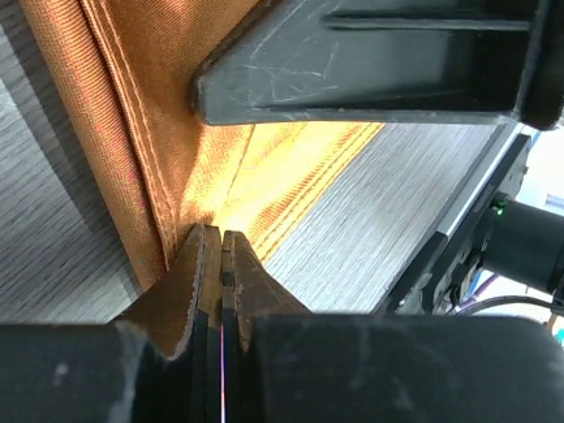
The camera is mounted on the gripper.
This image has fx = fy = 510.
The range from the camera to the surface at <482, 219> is 42.4cm.
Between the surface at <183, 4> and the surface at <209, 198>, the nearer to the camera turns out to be the surface at <183, 4>.
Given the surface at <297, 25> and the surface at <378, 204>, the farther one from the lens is the surface at <378, 204>.
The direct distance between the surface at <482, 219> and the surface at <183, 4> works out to 36.3cm.
